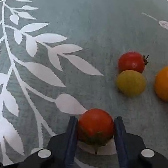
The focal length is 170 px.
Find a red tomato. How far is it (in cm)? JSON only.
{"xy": [95, 126], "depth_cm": 11.1}
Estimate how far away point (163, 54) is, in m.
0.231
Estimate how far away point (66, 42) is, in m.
0.193
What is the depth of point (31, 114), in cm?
12.7
